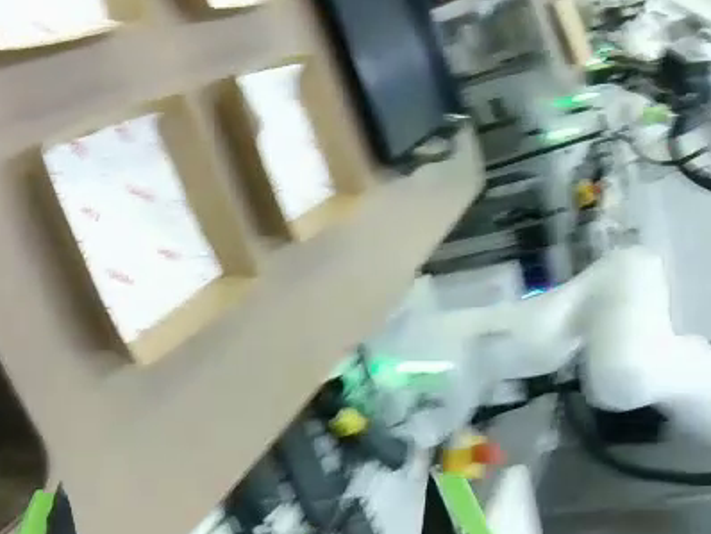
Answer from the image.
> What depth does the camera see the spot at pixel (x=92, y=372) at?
35.7 centimetres
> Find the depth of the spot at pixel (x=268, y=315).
50.6 centimetres
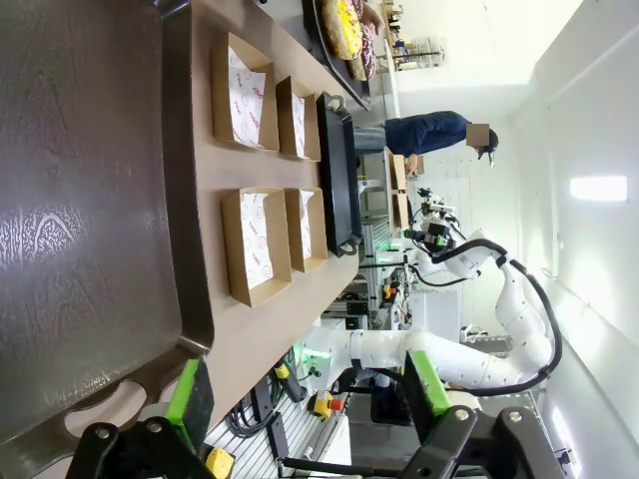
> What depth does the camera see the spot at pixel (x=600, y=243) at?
246.6 centimetres
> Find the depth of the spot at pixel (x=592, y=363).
246.3 centimetres
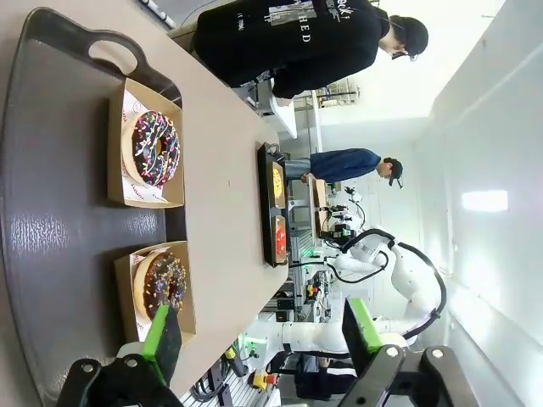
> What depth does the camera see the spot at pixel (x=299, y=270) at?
256.6 centimetres
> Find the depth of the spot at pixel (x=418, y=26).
87.8 centimetres
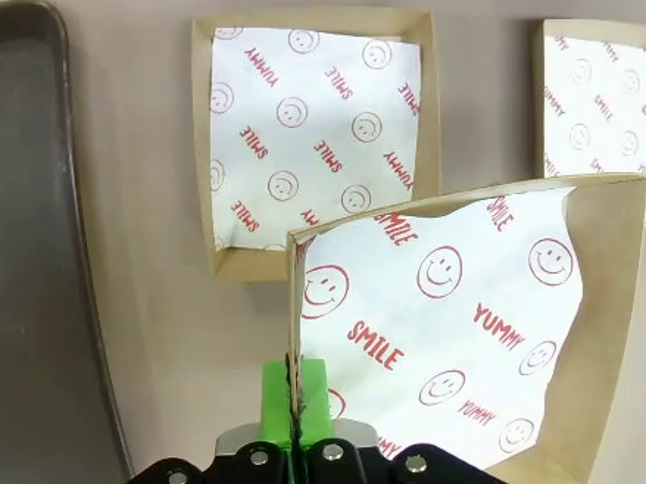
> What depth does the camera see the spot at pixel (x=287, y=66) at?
29.1 centimetres
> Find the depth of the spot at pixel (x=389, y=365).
16.7 centimetres
